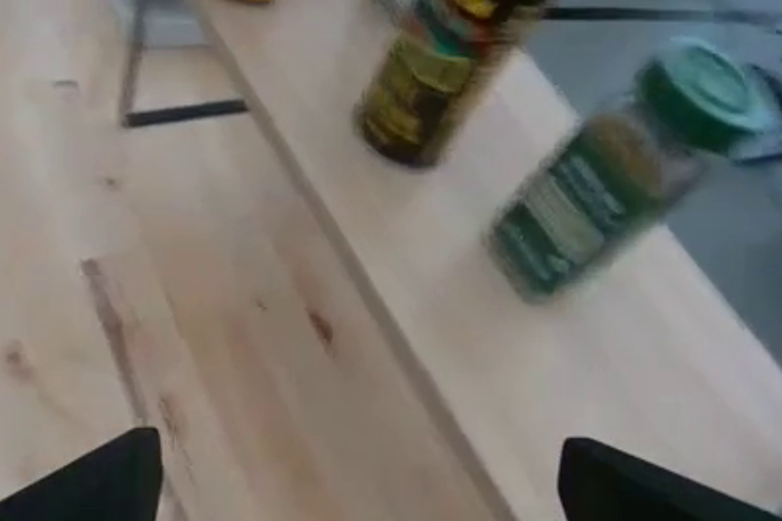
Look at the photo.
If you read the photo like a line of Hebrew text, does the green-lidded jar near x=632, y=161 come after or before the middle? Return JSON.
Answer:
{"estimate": "before"}
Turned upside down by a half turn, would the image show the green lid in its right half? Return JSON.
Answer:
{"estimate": "no"}
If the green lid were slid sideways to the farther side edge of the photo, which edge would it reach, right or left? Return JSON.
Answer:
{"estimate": "left"}
